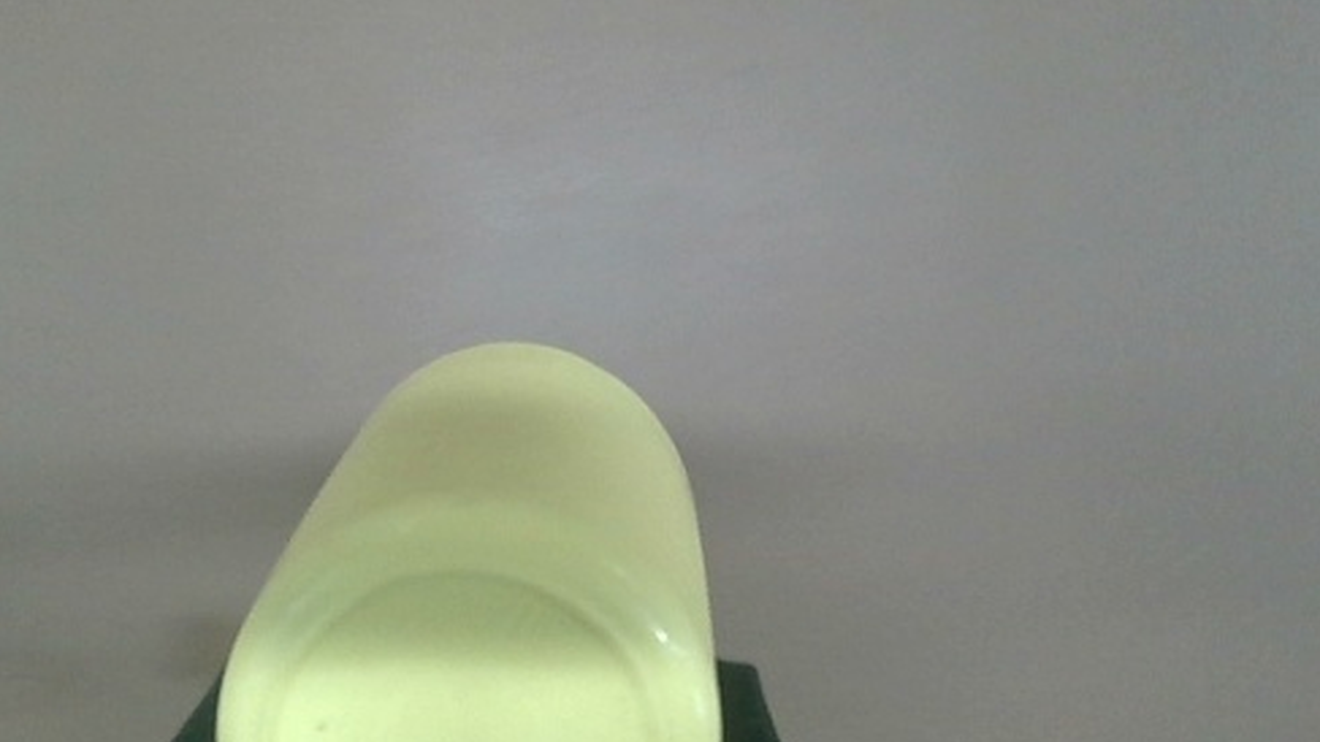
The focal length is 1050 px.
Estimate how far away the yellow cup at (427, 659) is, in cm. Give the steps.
True span ≈ 5.4 cm
Endpoints: (231, 659), (711, 659)
Apparent span = 711 - 231 = 480 px
Distance = focal length × true span / apparent span = 1050 × 5.4 / 480 = 11.8 cm
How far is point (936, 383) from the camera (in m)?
0.374
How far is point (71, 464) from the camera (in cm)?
37.0
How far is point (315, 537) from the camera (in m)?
0.123
